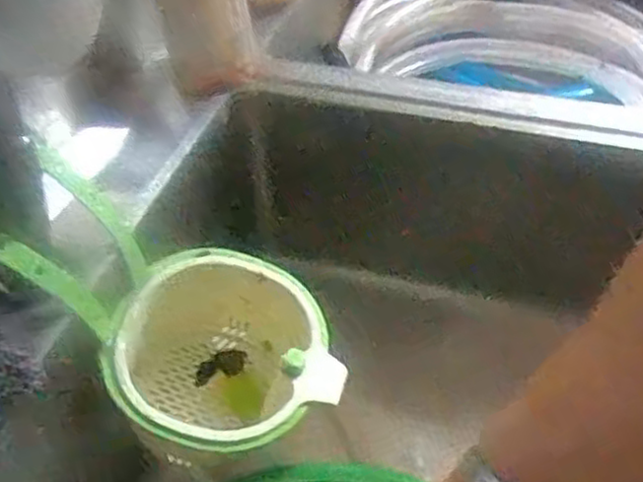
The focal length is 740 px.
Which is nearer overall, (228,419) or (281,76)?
(228,419)

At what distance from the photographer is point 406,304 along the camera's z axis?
0.63m

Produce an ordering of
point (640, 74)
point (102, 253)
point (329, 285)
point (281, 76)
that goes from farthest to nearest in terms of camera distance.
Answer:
point (640, 74) → point (329, 285) → point (281, 76) → point (102, 253)

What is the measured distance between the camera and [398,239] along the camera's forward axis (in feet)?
1.99

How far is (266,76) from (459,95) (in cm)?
14.3

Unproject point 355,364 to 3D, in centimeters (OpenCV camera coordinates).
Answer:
(2.9, 10.3, 62.7)

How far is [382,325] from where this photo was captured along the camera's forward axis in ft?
2.06

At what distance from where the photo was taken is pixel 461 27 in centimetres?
87.6

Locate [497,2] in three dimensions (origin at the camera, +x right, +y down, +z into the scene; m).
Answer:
(0.219, -0.297, 0.901)

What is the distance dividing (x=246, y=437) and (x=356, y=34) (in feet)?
1.76

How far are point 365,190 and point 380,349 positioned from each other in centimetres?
14.1

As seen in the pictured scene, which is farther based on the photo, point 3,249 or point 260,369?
point 260,369

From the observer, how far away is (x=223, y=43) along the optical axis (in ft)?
1.72

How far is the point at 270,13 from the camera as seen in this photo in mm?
639

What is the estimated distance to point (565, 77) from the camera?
0.81m

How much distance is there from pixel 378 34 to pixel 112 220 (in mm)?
495

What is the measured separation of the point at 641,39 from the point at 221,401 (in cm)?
63.4

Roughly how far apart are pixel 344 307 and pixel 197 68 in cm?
22.8

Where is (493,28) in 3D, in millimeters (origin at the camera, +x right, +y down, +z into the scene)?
(209, -259, 879)

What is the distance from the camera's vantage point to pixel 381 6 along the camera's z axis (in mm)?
865

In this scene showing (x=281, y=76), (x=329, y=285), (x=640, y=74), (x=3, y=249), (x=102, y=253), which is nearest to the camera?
(x=3, y=249)

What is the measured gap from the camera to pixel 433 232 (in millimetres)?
605

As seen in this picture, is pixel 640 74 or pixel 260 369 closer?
pixel 260 369
